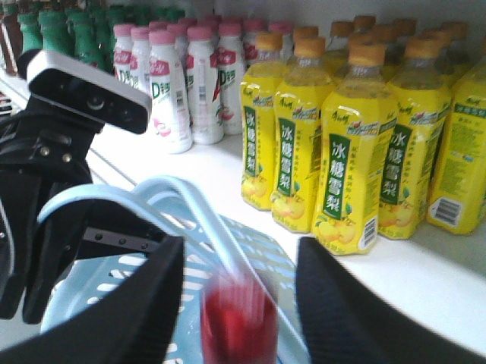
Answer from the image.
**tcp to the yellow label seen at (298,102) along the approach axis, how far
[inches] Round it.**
10 in

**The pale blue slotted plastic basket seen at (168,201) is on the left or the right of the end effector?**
left

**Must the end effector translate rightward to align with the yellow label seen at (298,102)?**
yes

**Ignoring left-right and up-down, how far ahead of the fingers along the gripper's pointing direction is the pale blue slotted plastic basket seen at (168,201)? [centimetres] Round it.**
11 cm

